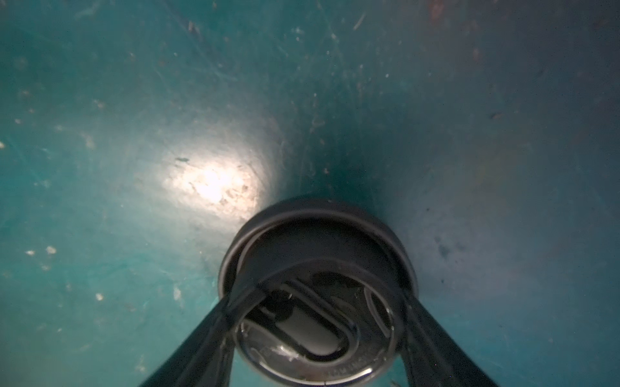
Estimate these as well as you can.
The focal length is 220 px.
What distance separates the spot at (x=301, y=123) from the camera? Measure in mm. Looks like 81 mm.
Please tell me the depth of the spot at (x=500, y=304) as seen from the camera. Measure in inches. Around 4.1 in.
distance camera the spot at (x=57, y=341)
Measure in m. That's 0.124 m.
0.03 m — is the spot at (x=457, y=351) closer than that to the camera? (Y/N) N.
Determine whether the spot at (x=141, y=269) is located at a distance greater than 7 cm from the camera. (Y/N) Y.
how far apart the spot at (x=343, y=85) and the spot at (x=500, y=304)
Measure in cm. My estimate is 12.0 cm.
